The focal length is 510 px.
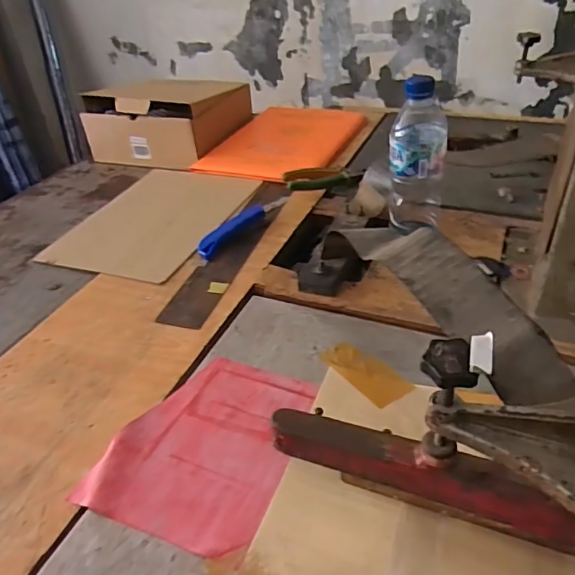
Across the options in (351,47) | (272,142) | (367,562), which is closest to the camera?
(367,562)

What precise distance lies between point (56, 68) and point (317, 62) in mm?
1108

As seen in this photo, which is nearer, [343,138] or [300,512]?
[300,512]

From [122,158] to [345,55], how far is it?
93.1 centimetres

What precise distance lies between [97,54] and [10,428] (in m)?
1.94

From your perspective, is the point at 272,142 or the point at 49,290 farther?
the point at 272,142

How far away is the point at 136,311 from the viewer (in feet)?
2.07

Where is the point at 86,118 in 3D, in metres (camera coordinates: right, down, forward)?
(-0.411, -0.346, 1.040)

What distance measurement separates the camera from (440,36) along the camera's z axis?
58.61 inches

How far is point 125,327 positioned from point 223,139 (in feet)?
1.86

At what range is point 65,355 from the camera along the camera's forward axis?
0.57 m

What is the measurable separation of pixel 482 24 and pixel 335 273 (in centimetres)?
118.7

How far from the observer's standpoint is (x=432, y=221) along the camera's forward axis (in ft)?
2.24

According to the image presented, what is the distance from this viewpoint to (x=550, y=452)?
310 mm

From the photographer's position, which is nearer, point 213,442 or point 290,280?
point 213,442

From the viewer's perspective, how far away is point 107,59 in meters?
2.04

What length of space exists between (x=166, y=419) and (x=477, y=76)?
145.3 centimetres

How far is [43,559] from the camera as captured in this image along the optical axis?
0.39 meters

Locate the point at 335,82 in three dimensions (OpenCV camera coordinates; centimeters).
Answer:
(16.0, -68.9, 170.9)

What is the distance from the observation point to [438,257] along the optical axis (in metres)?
0.44

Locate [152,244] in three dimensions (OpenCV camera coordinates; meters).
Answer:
(-0.205, -0.065, 0.768)

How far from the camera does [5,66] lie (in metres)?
1.94

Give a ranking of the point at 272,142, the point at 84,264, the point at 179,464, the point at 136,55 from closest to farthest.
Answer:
the point at 179,464, the point at 84,264, the point at 272,142, the point at 136,55
